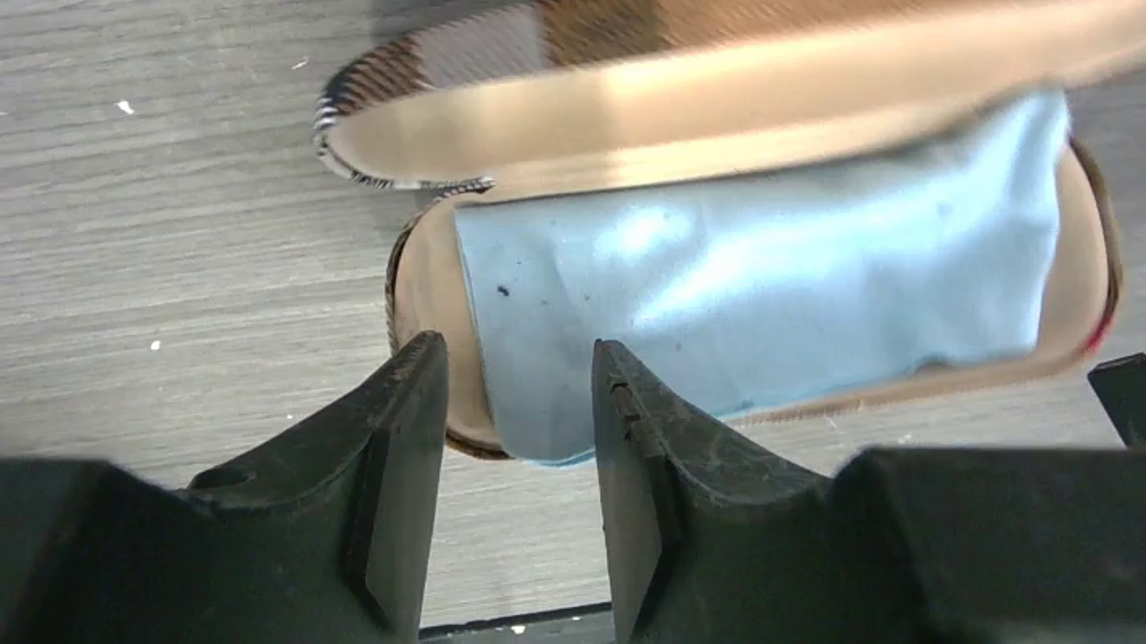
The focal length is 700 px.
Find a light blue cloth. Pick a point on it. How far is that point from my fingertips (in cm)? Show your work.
Where the fingertips would meet: at (515, 345), depth ≈ 14.9 cm
Light blue cloth: at (786, 285), depth ≈ 15.6 cm
Ahead = object depth - fingertip depth = 15.6 - 14.9 = 0.7 cm
Right of the fingertips ≈ 6.1 cm
Down from the fingertips ≈ -1.3 cm
Distance = √(ahead² + right² + down²) = √(0.7² + 6.1² + (-1.3)²) = 6.3 cm
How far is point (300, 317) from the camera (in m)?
0.185
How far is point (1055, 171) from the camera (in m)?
0.150
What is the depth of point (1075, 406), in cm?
26.6
